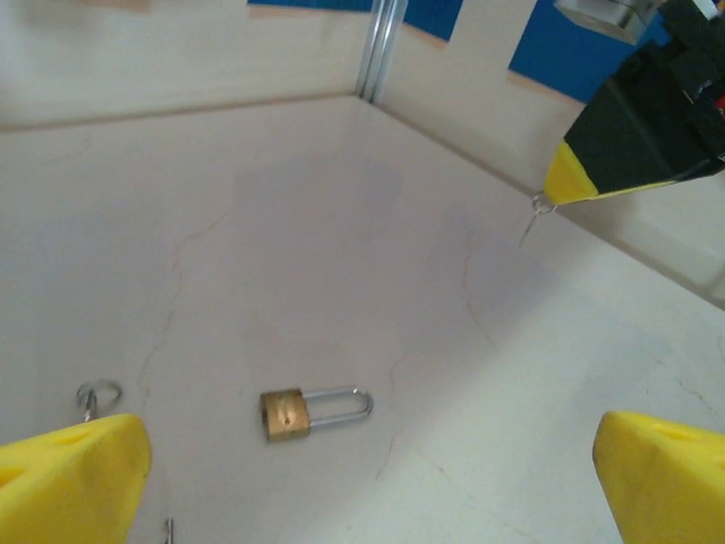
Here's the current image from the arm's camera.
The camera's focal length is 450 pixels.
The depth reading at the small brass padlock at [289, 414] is 270 mm.
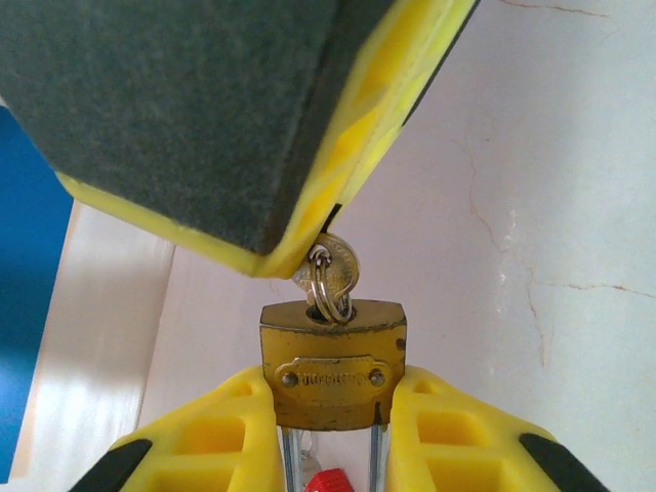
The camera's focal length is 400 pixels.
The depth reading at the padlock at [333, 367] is 80 mm.
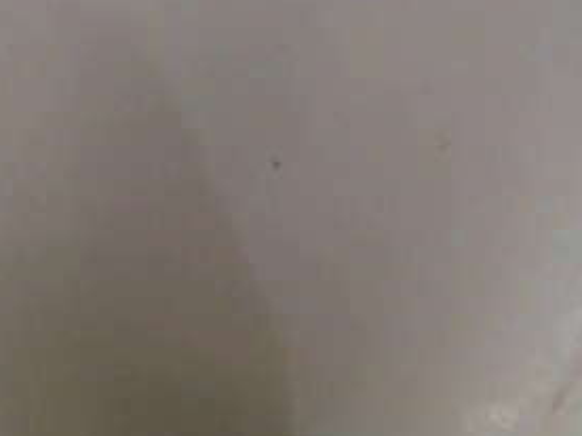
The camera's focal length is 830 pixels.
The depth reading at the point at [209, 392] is 107 mm.
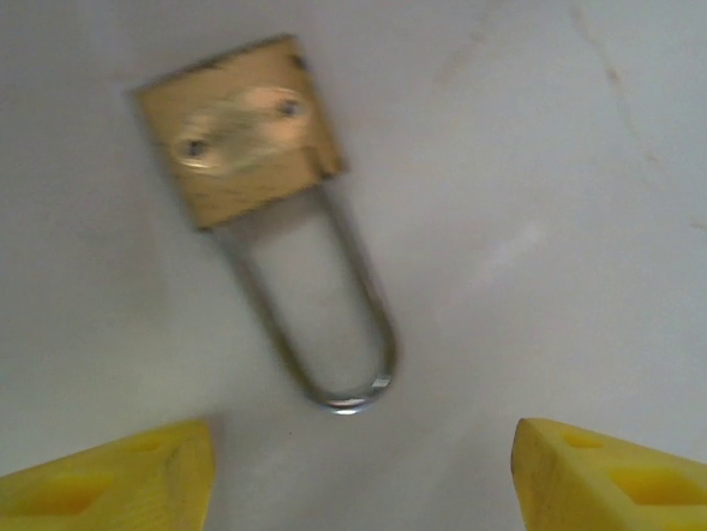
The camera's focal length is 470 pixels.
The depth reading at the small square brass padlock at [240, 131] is 80 mm.
